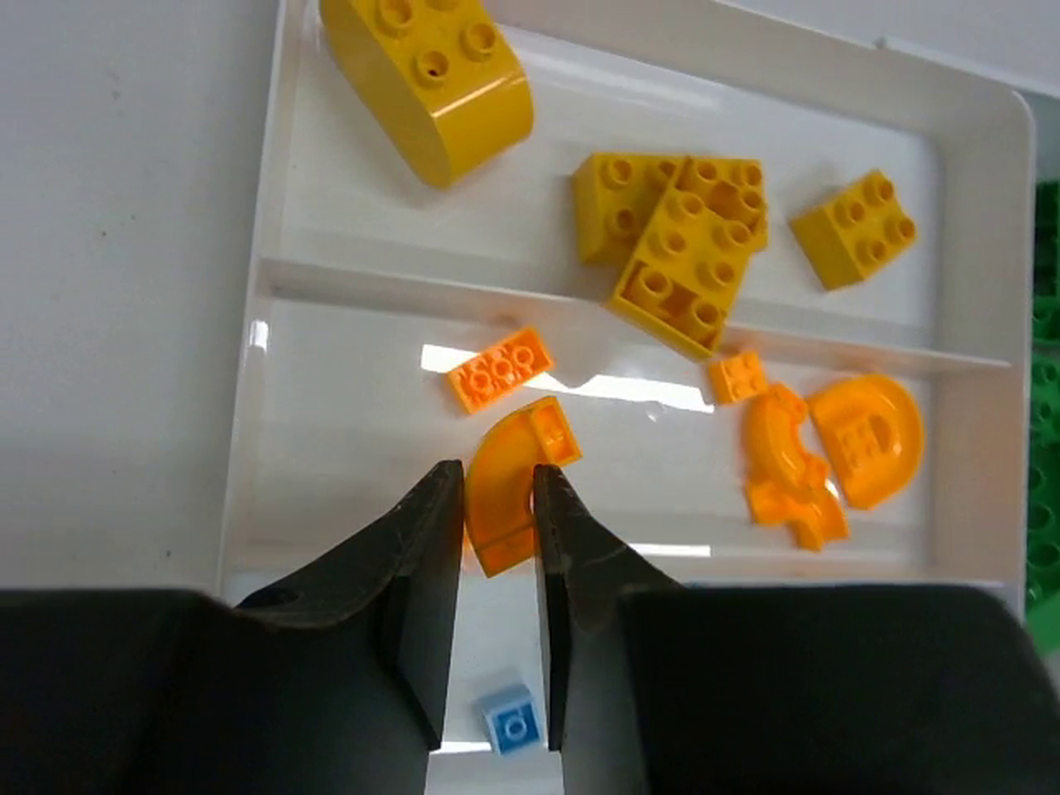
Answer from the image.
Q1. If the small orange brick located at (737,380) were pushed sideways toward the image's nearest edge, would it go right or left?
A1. Right

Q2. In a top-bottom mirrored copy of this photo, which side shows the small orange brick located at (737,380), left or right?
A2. Right

